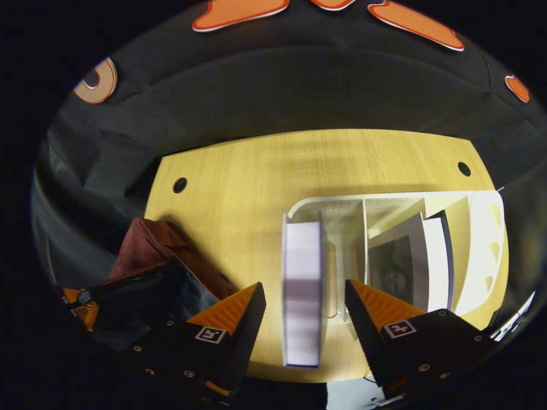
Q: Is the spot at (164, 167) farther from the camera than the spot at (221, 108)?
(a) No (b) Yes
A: b
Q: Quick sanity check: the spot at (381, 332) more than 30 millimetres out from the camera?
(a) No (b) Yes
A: b
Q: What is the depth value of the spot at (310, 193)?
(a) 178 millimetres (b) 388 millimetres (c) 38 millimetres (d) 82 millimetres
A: b
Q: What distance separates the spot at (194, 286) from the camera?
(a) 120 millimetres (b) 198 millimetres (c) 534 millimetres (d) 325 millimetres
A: d
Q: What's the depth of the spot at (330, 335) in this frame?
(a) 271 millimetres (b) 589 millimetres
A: a
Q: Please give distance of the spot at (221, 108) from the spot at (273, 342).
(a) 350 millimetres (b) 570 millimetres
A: b
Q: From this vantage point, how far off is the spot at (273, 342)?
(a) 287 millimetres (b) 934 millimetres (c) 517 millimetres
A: a
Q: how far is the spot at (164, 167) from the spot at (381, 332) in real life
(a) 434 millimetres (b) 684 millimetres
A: b
